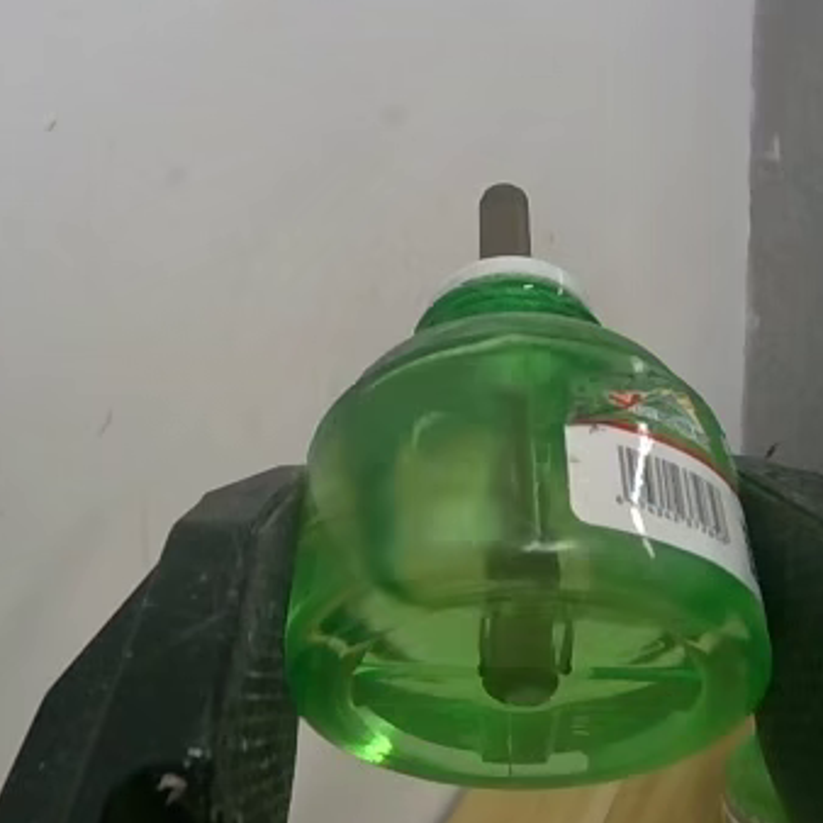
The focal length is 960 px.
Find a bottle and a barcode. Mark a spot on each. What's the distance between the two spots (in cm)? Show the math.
Bottle: at (527, 612), depth: about 7.3 cm
Barcode: at (668, 490), depth: about 7.7 cm
Difference in the image plane: about 1.5 cm
Depth difference = 7.7 - 7.3 = 0.4 cm
Distance = sqrt(difference in the image plane^2 + depth difference^2) = sqrt(1.5^2 + 0.4^2) = 1.6 cm
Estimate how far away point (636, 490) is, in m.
0.076
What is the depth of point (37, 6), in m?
0.170
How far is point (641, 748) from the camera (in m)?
0.089
